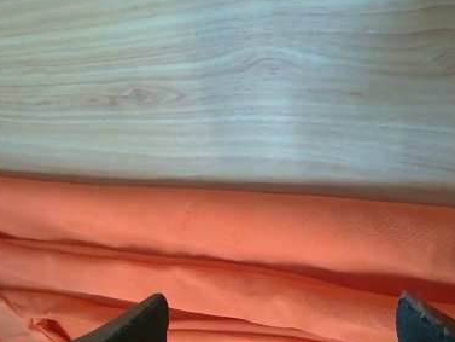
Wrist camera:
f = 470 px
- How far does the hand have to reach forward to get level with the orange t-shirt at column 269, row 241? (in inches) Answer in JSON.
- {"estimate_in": 1.8}
